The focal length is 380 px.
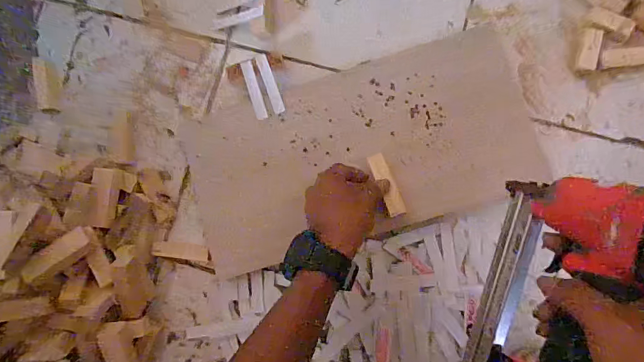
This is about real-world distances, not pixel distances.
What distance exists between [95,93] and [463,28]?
1.673ft

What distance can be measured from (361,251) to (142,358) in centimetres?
31.7

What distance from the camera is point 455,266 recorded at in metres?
0.46

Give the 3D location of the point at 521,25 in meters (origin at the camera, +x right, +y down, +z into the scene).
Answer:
(0.255, -0.199, 0.484)

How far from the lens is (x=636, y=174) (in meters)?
0.46

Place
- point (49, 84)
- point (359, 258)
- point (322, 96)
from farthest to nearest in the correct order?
1. point (49, 84)
2. point (322, 96)
3. point (359, 258)

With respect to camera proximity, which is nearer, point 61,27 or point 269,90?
point 269,90

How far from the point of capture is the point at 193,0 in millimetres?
533

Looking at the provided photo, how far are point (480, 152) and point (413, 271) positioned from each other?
167 millimetres

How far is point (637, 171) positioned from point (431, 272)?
0.914ft

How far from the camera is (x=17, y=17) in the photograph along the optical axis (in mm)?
538

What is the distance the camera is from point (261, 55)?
49.4cm

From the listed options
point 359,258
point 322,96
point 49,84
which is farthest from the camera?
point 49,84

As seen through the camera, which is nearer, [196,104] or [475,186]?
[475,186]

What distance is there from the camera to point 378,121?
475 millimetres

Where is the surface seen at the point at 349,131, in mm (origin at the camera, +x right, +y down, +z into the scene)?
(35, -63, 477)

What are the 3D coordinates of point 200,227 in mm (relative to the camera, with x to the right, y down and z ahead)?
(-157, 61, 493)

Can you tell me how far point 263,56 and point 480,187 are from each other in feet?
1.05

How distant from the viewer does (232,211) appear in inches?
19.33

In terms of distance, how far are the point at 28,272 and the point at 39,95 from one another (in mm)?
256

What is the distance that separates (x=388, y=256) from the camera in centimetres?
44.9

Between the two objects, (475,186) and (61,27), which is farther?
(61,27)

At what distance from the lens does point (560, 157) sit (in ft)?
1.53
